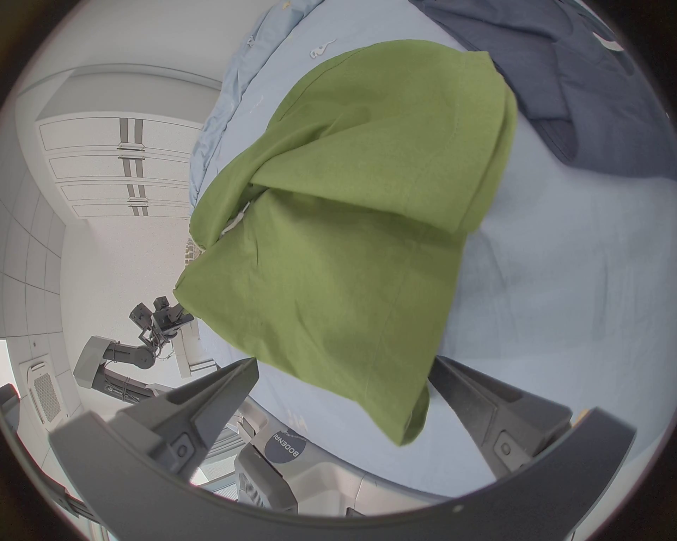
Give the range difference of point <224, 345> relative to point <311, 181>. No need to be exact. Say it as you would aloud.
Thirty-seven centimetres.
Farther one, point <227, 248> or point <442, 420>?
Point <227, 248>.
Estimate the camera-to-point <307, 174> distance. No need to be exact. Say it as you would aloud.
Eleven centimetres.
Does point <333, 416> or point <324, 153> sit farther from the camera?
Point <333, 416>.
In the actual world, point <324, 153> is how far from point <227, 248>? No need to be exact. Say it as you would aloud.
Twenty-two centimetres.
